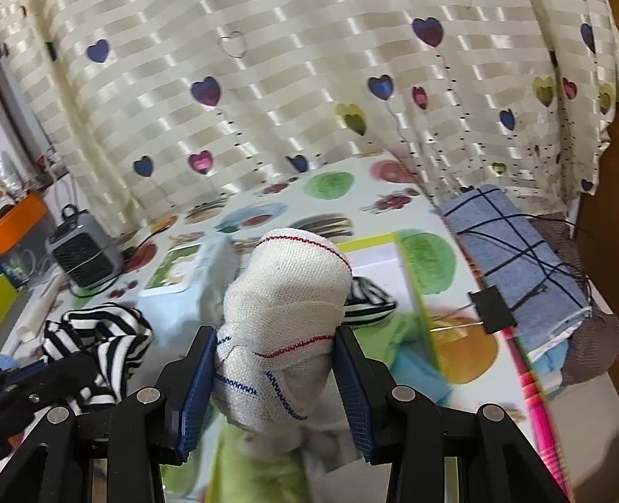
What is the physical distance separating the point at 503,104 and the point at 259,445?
27.84 inches

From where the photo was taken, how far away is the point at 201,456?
204mm

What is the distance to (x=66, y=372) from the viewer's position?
0.363 ft

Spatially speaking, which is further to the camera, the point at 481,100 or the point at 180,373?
the point at 481,100

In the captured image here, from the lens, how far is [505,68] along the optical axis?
473 mm

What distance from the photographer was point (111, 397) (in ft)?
0.392

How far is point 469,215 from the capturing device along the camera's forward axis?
1.908 ft

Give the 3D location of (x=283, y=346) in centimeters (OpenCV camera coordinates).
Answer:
(-0.8, 3.1, 10.0)

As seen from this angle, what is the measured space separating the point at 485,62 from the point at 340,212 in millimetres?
454

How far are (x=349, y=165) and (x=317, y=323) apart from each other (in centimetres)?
48.6

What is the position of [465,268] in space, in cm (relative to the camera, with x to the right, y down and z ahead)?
(16.0, 1.6, 29.3)

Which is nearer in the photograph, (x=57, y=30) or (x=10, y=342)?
(x=57, y=30)

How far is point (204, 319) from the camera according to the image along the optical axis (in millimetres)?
281

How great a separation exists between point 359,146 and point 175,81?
39.4cm

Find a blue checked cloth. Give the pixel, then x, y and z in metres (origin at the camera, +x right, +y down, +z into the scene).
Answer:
(513, 250), at (0.385, -0.002, 0.497)

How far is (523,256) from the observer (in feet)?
1.587

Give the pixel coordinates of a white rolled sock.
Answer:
(284, 307)

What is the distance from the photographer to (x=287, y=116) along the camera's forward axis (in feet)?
1.831

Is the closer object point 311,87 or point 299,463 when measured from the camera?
point 299,463
